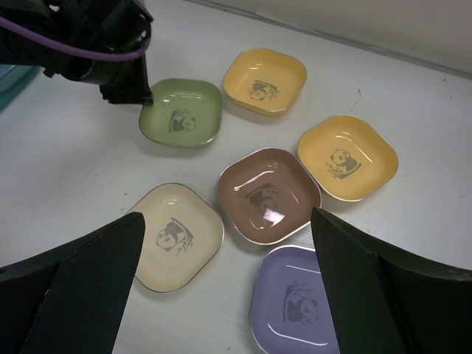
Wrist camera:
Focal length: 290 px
On screen, must the purple plate seen at [290, 320] move down or up to reach the brown plate seen at [268, 193]?
=> up
Fingers open to 6 centimeters. Is the brown plate seen at [268, 193] narrow enough for them? (yes/no)
=> no
